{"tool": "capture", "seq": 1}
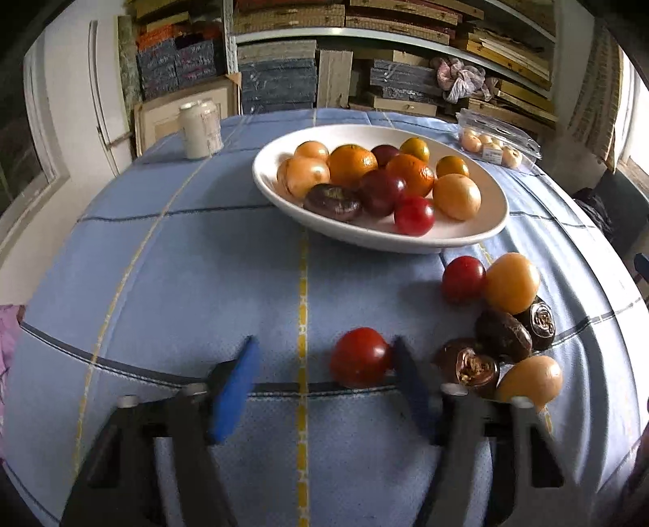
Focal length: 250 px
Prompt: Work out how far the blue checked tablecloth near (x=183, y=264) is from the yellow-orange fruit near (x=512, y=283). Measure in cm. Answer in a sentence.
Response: It's about 23.6 centimetres.

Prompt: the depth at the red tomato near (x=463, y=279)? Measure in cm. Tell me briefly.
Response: 14.0 centimetres or so.

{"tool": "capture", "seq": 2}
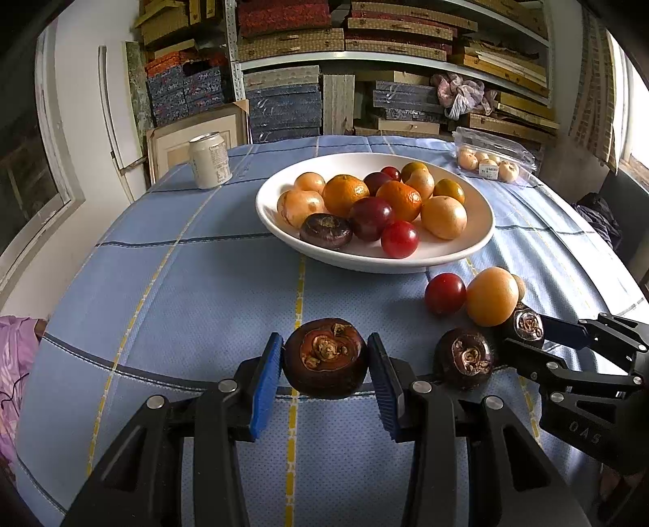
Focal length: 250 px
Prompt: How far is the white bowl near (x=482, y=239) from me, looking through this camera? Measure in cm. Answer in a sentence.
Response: The depth is 17.8 centimetres.

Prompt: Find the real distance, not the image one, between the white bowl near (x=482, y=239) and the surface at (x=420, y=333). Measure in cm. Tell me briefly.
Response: About 9.8 centimetres.

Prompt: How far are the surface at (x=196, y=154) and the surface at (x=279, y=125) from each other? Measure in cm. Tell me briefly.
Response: Somewhere around 103.3 centimetres.

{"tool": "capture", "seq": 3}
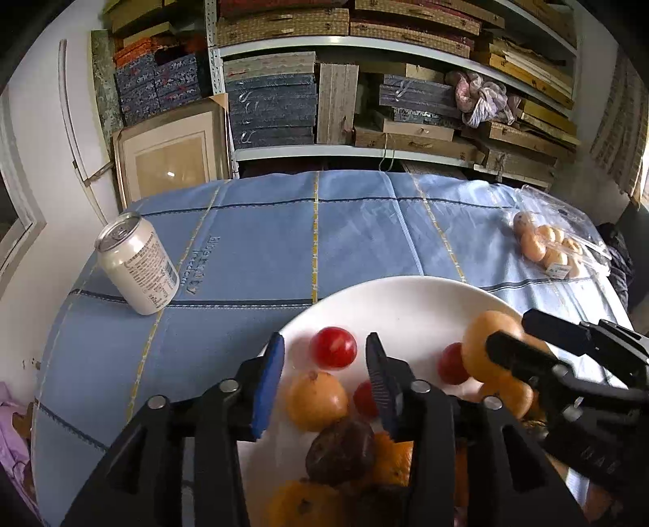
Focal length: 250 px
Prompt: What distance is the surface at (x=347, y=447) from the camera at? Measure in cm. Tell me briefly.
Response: About 9.7 centimetres.

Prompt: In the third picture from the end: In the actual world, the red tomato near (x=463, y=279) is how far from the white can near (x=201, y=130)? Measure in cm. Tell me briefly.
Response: Roughly 37.0 centimetres in a straight line.

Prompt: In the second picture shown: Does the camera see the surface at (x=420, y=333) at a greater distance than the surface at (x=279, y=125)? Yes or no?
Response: no

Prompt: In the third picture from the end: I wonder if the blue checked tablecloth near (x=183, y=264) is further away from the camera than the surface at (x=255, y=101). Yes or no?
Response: no

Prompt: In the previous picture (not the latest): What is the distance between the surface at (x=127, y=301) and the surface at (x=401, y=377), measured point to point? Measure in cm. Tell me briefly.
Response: Approximately 25.3 centimetres.

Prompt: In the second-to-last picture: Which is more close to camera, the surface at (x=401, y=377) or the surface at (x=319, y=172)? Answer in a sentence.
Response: The surface at (x=401, y=377) is the nearer one.

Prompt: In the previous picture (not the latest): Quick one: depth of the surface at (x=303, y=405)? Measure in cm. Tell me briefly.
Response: Roughly 13.3 centimetres from the viewpoint.

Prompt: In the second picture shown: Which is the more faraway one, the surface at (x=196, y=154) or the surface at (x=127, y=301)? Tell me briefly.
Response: The surface at (x=196, y=154), I'd say.

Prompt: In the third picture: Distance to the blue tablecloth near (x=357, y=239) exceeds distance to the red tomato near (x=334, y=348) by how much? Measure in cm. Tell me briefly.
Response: by 12.9 centimetres

